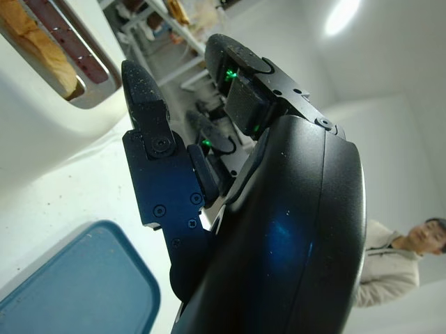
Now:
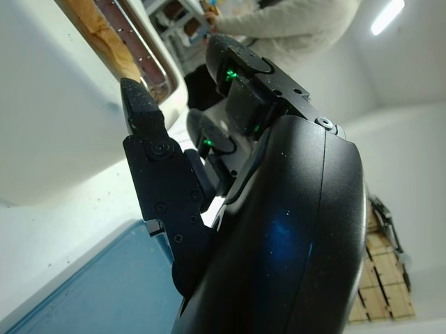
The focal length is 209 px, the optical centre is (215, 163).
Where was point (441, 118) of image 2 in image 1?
[391, 110]
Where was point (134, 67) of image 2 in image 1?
[68, 67]
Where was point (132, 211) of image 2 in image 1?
[87, 213]
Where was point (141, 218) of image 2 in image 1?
[99, 220]
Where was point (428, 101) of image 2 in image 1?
[379, 94]
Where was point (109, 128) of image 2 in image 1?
[40, 130]
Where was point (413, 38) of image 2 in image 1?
[366, 36]
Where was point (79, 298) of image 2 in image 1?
[33, 304]
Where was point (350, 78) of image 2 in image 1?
[311, 74]
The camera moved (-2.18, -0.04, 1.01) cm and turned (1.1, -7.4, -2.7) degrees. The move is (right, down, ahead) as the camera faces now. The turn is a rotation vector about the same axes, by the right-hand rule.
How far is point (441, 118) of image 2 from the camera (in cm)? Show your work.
Match in image 1: (391, 110)
Lens distortion: too large to triangulate
Estimated depth ≈ 240.0 cm
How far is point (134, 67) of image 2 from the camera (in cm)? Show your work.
Match in image 1: (68, 67)
Lens distortion: small
Without the rotation = (68, 67) rotated by (-1.1, 7.4, 2.7) degrees = (110, 73)
Shift in x = 110 - 134 = -24 px
Pixels from centre = 110 - 215 = -105 px
Depth = (focal length · move right - pixels from centre · move ahead) / shift = (209 · (-2.18) - (-105) · 1.01) / (-24) = (-455.62 - (-106.05)) / (-24) = -349.57 / (-24) = 14.6 cm
